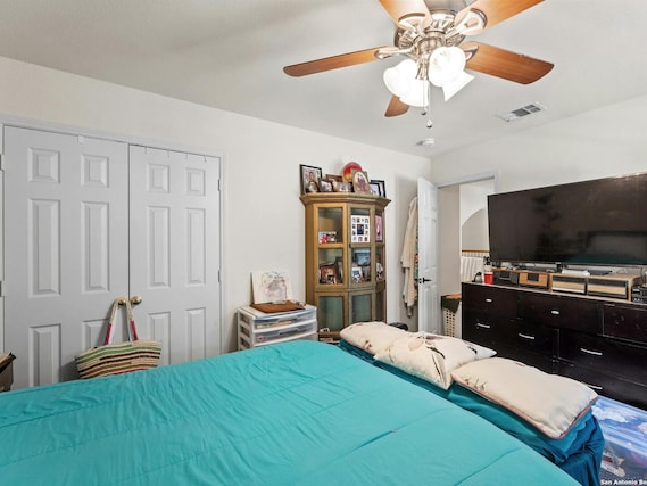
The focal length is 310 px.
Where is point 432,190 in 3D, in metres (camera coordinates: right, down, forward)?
(1.37, -0.65, 3.83)

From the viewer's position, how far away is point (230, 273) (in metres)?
2.77

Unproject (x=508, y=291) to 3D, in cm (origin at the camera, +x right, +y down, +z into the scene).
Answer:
(170, 45, 278)

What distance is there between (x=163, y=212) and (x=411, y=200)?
2.77m

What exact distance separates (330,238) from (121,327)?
187cm

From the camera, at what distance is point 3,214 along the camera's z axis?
2.02m

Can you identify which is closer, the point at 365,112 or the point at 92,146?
the point at 92,146

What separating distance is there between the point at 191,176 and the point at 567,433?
2749 millimetres

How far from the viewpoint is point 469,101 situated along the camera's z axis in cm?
249

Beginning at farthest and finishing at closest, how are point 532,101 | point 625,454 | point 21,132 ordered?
point 532,101, point 21,132, point 625,454

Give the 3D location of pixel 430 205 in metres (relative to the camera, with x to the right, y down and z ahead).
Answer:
(1.32, -0.46, 3.78)

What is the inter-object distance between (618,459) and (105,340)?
10.3 ft

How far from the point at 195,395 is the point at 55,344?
1520 mm

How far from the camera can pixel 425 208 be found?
3676mm

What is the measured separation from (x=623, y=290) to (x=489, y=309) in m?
1.01

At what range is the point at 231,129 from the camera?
277 cm

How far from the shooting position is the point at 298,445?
962 millimetres

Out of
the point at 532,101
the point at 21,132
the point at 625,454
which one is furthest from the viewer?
the point at 532,101

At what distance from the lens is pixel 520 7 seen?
109cm

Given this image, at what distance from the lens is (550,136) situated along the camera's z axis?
2896 millimetres

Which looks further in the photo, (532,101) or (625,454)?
(532,101)

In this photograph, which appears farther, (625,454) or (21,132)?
(21,132)

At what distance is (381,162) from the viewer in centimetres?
367
